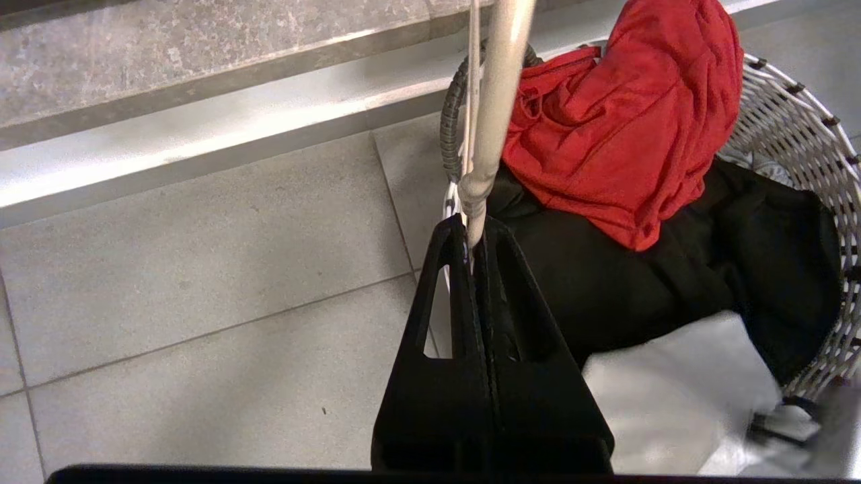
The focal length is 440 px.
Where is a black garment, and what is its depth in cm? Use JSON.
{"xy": [742, 257], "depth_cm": 37.5}
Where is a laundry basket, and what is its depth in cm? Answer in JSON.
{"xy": [788, 128], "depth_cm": 40.3}
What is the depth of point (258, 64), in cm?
43.3
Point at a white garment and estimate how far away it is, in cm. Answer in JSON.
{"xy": [680, 387], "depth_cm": 32.0}
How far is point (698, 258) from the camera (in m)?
0.381
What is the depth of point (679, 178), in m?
0.334
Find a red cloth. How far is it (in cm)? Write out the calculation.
Pixel: (623, 119)
Edge pixels: (547, 62), (720, 146)
Size in pixels = √((720 − 547)² + (146 − 62)²) = 192 px
Actual size ≈ 15.5 cm
Depth = focal length × actual size / size in pixels = 440 × 15.5 / 192 = 35.5 cm
